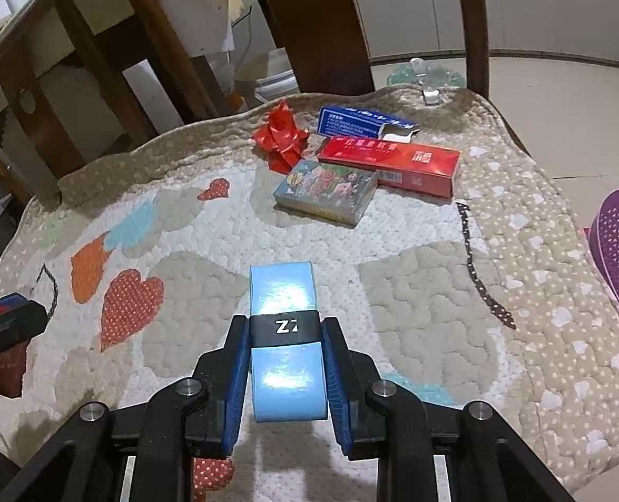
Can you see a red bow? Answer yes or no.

Yes

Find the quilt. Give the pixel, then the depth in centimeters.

(393, 247), 26 centimeters

